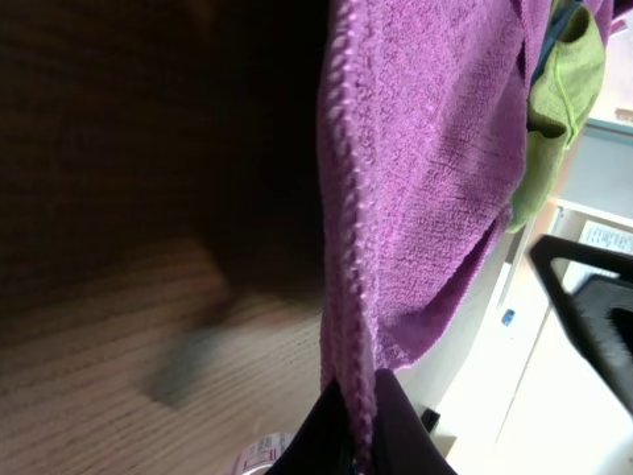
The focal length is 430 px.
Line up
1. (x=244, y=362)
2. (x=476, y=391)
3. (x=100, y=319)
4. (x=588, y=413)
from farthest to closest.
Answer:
(x=476, y=391) → (x=588, y=413) → (x=244, y=362) → (x=100, y=319)

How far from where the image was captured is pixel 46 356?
8.3cm

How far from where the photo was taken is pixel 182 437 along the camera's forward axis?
0.13 m

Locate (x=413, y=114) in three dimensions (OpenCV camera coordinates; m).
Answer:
(0.041, -0.051, 0.175)

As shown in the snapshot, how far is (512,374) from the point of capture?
316.8cm

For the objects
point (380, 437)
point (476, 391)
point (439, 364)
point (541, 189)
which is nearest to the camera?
point (380, 437)

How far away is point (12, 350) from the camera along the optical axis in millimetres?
77

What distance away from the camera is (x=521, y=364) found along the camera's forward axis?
312.8 cm

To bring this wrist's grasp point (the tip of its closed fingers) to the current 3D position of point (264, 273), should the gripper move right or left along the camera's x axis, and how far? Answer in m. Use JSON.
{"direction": "left", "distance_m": 0.024}

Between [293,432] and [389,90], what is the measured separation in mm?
153

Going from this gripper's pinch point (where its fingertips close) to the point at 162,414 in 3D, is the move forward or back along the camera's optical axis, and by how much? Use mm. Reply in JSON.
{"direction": "forward", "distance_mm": 21}

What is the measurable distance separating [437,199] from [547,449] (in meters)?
3.67

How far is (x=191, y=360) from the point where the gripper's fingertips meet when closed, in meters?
0.05

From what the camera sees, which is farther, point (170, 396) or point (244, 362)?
point (244, 362)

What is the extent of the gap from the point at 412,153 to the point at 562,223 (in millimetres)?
3514

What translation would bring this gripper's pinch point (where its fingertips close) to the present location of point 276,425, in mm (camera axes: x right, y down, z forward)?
(-25, 43, 84)

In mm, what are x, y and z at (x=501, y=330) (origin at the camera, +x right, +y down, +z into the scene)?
(1441, 722, 3192)

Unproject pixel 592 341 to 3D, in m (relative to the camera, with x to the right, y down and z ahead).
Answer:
(0.113, 0.042, 0.164)

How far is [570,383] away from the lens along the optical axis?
9.657ft

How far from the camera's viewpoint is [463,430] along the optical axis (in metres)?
3.39

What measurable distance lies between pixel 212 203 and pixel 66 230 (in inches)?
1.30

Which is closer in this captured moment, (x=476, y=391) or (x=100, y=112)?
(x=100, y=112)

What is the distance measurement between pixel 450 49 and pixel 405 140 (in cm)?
5.1

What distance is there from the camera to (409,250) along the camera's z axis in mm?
213

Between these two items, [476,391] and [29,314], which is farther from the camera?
[476,391]

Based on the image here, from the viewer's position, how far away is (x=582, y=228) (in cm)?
307.9

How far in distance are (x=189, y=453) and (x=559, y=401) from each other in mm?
3589
